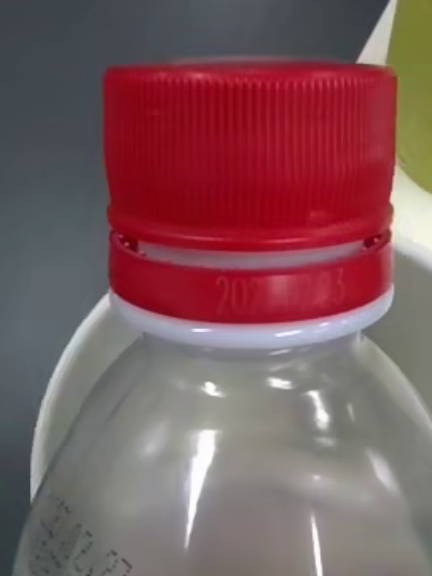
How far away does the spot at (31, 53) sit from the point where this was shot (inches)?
~54.6 inches.
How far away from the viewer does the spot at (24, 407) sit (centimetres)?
~121.6 centimetres.
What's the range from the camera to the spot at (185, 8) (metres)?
~1.381 metres.
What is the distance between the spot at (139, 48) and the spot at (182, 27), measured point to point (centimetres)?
~9.8 centimetres.
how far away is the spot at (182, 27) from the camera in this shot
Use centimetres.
~137.2 centimetres.
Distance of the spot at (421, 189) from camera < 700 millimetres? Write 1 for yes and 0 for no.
1
